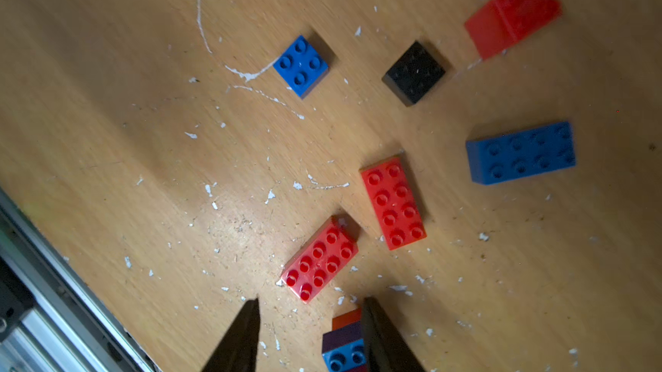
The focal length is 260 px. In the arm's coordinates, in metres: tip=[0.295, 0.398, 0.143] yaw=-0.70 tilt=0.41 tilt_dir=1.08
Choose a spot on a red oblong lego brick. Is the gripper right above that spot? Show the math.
Red oblong lego brick: at (328, 250)
Where the gripper would land: (318, 218)
Error right in the picture ≈ 0.010 m
Error up in the picture ≈ -0.021 m
Picture right, in the arm's axes = (cos(yaw), sin(yaw)) = (cos(-0.70), sin(-0.70)) = (0.765, -0.644)
Picture up, in the arm's axes = (-sin(yaw), cos(yaw)) = (0.644, 0.765)
Move = error right × picture right + error up × picture up = 0.010 × (0.765, -0.644) + (-0.021) × (0.644, 0.765) = (-0.006, -0.023) m
Goal = tip + move = (0.295, 0.398) + (-0.006, -0.023) = (0.289, 0.375) m
Length of the move = √((-0.006)² + (-0.023)²) = 0.024 m
Lined up (within 0.02 m)? 0.024 ≥ 0.02, so no
